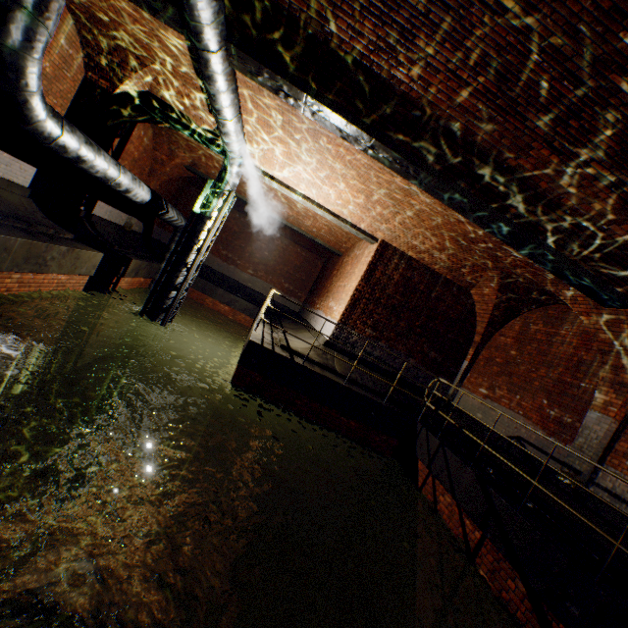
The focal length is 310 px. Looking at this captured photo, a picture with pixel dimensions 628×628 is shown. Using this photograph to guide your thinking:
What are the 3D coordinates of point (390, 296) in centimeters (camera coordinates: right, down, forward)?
(255, -58, 1054)

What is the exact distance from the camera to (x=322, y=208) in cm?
1003

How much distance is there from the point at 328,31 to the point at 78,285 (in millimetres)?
8427

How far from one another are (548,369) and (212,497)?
9397mm

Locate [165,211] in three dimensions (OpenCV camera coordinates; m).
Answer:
(-4.88, -3.37, 10.31)

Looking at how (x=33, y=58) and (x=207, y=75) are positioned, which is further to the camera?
(x=207, y=75)

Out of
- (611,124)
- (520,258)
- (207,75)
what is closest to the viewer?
(611,124)

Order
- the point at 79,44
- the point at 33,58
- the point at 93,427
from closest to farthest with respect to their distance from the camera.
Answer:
the point at 33,58 < the point at 79,44 < the point at 93,427

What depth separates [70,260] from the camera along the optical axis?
7539mm

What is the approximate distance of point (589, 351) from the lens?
7.62 m

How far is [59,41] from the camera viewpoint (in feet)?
23.6

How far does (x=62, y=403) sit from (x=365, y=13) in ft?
38.8

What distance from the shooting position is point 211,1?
3.95 metres

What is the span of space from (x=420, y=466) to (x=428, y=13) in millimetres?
8318

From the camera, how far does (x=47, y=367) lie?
9109 millimetres

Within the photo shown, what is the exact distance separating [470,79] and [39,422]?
38.9 ft

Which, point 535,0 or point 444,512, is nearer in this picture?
point 535,0

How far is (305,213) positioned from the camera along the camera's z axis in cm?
1316

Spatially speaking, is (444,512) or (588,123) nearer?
(588,123)

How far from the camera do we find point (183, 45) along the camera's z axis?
19.6 ft

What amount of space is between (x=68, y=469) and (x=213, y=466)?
144 inches

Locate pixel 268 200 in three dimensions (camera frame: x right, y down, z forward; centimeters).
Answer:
(-199, -495, 1372)

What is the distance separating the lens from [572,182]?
175 inches
